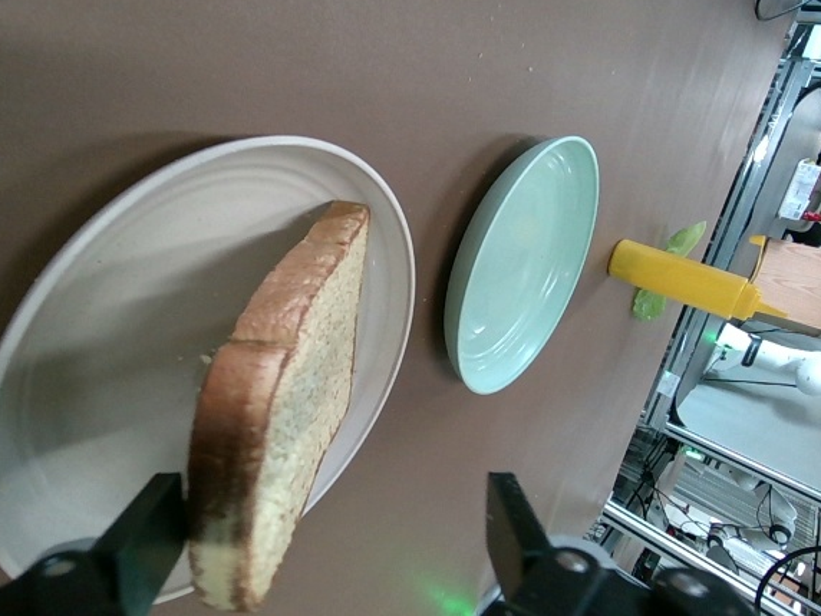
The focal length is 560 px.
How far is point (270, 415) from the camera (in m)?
0.14
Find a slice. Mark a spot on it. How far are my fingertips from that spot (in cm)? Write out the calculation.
Where the fingertips would meet: at (337, 487), depth ≈ 16.4 cm
Slice: at (276, 392), depth ≈ 14.3 cm
Ahead = object depth − fingertip depth = 14.3 − 16.4 = -2.1 cm
Right of the fingertips ≈ -1.5 cm
Down from the fingertips ≈ -3.2 cm
Distance = √(ahead² + right² + down²) = √((-2.1)² + (-1.5)² + (-3.2)²) = 4.1 cm
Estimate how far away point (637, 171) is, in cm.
61.6
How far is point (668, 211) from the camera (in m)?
0.81
